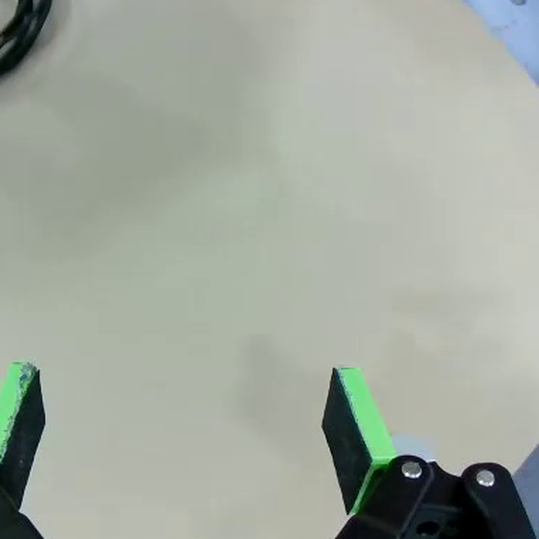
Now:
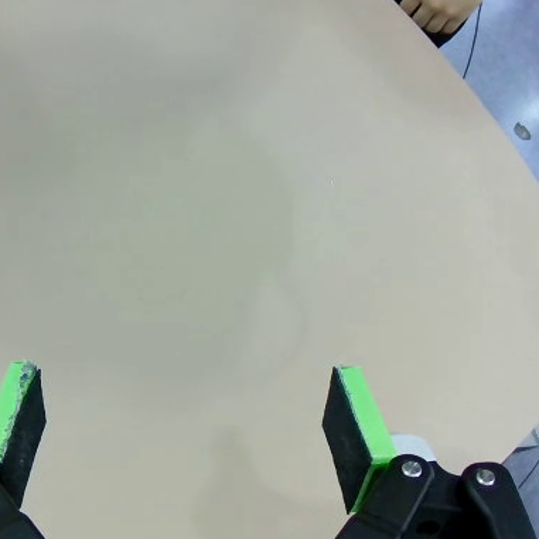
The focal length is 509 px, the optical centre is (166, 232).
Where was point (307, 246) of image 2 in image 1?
[342, 262]
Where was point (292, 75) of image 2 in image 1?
[294, 56]
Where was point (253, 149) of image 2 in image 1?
[269, 160]
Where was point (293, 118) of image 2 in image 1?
[305, 111]
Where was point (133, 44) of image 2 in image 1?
[109, 57]
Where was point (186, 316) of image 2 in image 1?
[231, 365]
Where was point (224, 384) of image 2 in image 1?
[279, 422]
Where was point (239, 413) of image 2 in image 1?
[298, 446]
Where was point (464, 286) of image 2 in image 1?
[503, 264]
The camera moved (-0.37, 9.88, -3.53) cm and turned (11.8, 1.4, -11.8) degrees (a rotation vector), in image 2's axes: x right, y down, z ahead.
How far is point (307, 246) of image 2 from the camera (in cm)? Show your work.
In image 1: (342, 262)
Lens distortion: too large to triangulate
Estimated depth ≈ 35.1 cm
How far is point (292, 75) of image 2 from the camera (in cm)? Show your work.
In image 1: (294, 56)
Lens distortion: too large to triangulate
Estimated depth ≈ 40.8 cm
